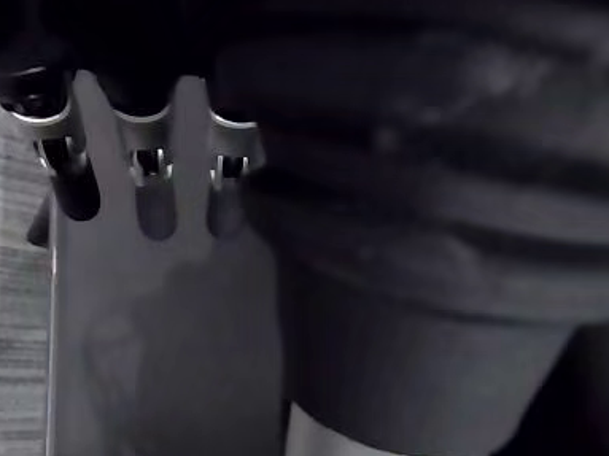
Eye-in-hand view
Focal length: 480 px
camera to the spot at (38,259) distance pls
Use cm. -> 58.1 cm
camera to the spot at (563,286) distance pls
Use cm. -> 5.1 cm
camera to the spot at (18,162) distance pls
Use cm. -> 59.7 cm
